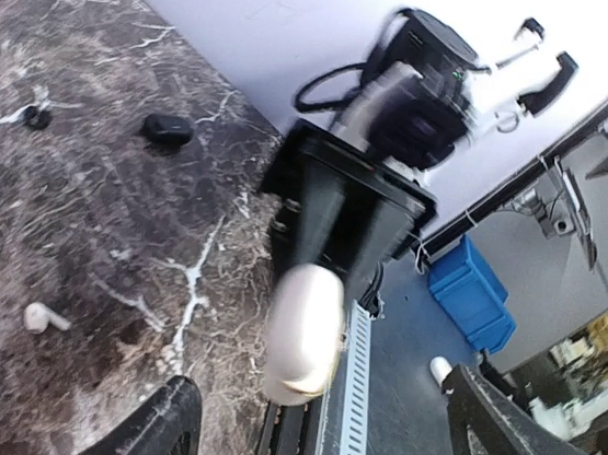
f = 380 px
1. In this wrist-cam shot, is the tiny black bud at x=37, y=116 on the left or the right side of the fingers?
From what I can see, left.
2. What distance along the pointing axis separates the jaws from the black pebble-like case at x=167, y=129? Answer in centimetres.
About 31.5 cm, forward only.
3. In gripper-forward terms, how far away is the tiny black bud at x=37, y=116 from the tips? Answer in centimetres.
Looks like 20.5 cm.
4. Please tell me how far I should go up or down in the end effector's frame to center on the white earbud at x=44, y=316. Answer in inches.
In the end effector's frame, the vertical correction needed to align with the white earbud at x=44, y=316 is 2.1 in down.
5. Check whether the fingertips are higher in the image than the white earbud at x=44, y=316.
No.
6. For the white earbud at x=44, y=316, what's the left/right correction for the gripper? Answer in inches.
6.7 in to the left, approximately.
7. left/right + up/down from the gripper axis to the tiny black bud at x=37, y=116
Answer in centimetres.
To center the tiny black bud at x=37, y=116 on the tool axis, the gripper moves 24.9 cm to the left and 4.5 cm up.
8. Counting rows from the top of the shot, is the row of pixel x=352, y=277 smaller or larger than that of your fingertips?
The row number is smaller for pixel x=352, y=277.
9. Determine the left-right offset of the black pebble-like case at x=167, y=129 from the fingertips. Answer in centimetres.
16.6 cm to the left to line up with the black pebble-like case at x=167, y=129.
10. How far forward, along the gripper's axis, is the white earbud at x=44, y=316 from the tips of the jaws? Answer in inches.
Roughly 2.8 in.
